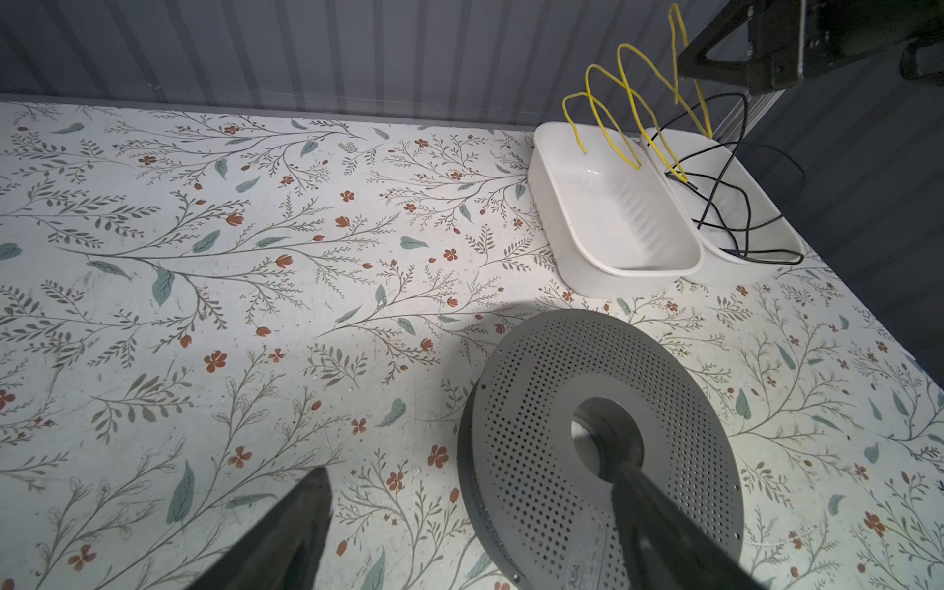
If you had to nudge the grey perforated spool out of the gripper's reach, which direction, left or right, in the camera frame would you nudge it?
right
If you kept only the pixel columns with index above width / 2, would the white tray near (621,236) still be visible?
yes
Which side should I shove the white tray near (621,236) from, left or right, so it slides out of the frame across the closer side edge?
left
